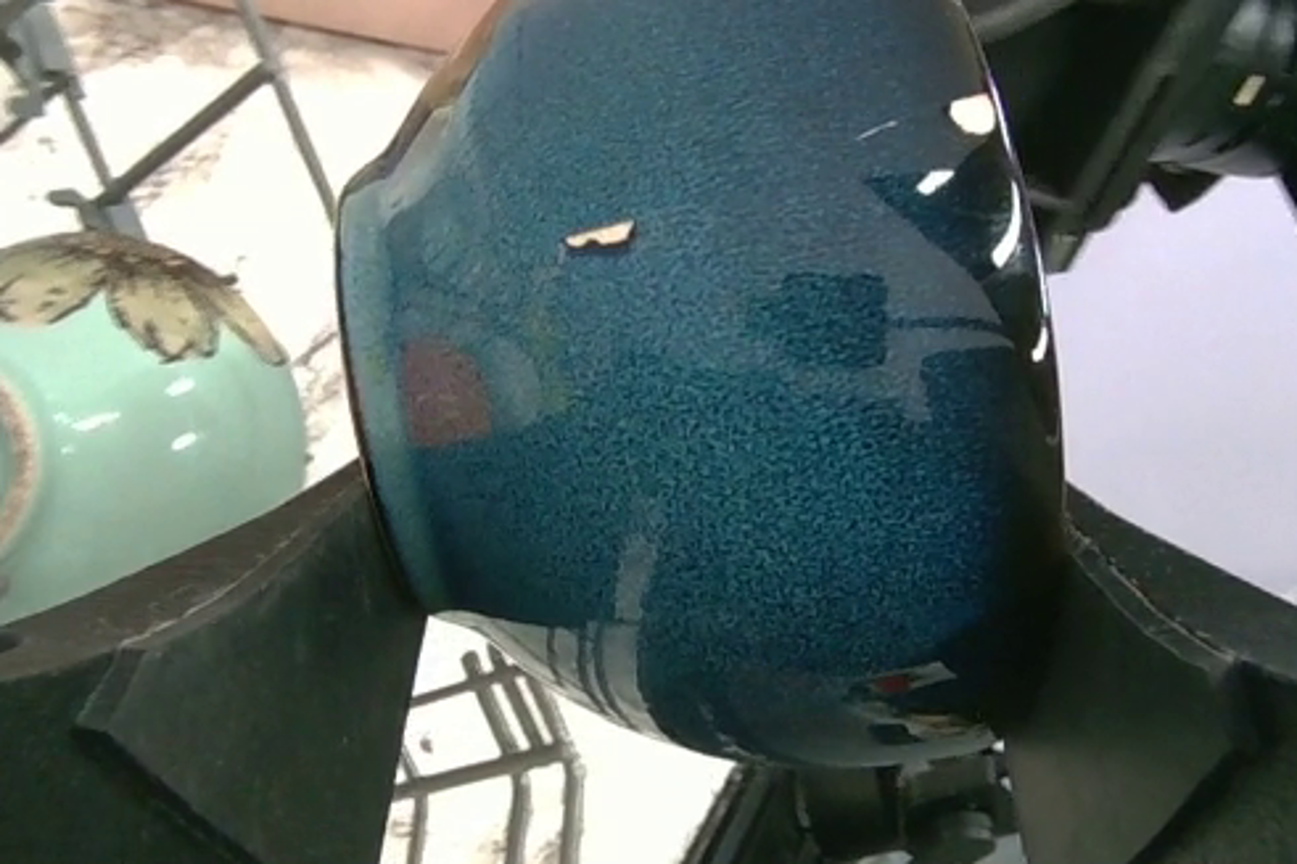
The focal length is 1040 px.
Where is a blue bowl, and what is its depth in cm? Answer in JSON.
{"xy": [701, 363], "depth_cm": 9.1}
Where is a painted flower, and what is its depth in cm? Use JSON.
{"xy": [173, 305], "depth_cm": 25.8}
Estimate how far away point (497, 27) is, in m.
0.110
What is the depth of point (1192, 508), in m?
0.752
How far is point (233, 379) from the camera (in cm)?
26.1
